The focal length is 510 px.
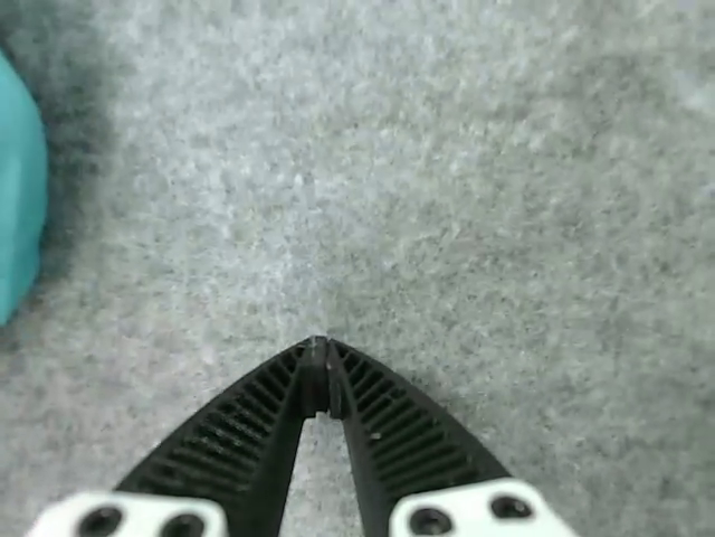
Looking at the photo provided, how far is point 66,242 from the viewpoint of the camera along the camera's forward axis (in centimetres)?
13.0

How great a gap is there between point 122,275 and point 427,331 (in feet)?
0.256

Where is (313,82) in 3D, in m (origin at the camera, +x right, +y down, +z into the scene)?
(-0.008, -0.045, 0.125)

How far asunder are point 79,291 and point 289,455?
0.070m

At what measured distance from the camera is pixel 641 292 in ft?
0.405

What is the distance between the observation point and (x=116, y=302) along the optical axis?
12.9cm

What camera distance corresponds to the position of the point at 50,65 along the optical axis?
12.8 cm

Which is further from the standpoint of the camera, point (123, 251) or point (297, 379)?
point (123, 251)

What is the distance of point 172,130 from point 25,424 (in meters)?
0.084

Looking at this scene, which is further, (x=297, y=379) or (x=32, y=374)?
(x=32, y=374)

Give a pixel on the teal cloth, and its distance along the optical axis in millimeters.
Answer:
[18, 200], 110 millimeters

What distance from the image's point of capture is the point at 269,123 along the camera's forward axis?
0.126 meters

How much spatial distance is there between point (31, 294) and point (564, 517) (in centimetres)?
14.5

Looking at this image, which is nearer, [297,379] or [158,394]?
[297,379]

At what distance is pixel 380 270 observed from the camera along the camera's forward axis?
0.126m

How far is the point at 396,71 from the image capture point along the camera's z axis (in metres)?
0.124

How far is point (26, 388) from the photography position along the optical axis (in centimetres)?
13.1

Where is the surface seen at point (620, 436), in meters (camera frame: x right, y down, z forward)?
(0.067, 0.042, 0.125)
